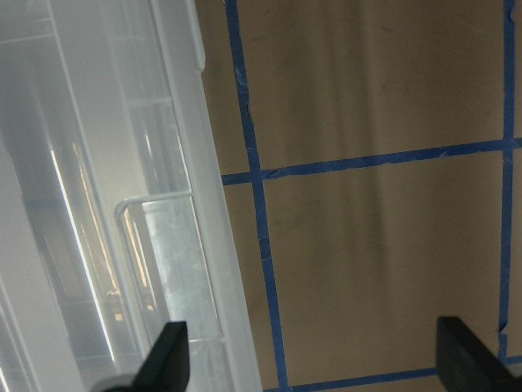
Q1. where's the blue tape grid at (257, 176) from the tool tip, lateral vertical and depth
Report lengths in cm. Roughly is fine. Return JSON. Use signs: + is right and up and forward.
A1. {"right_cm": -3, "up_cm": 4, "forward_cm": 23}

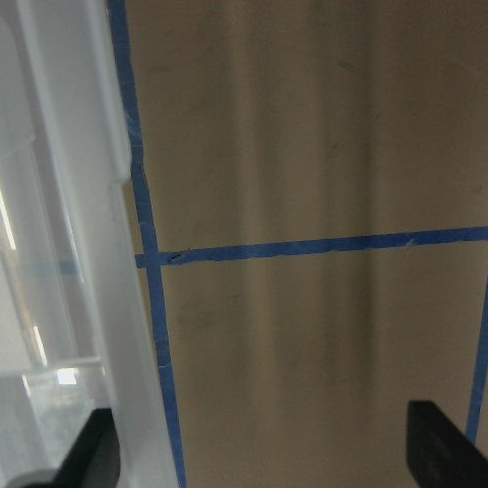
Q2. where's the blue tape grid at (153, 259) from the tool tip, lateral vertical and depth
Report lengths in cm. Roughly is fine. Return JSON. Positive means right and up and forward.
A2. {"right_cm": -6, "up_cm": 3, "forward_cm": 16}

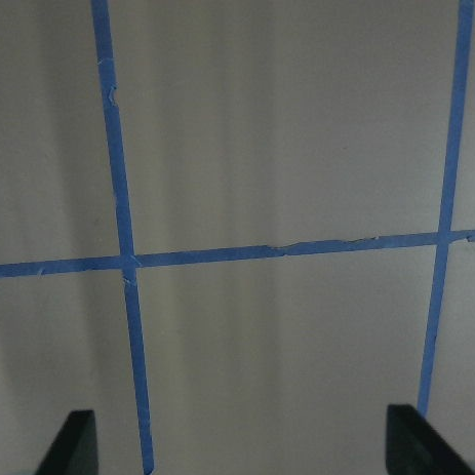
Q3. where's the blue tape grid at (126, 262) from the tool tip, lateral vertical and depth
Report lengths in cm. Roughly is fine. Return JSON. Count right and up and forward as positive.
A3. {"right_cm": -7, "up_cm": 3, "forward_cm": 19}

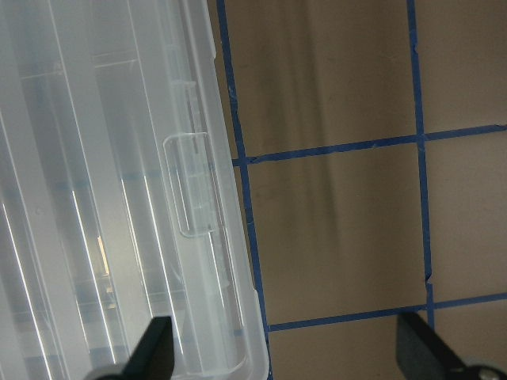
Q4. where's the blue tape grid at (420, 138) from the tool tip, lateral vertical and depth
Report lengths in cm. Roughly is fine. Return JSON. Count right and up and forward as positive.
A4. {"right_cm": 21, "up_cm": 9, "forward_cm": 34}

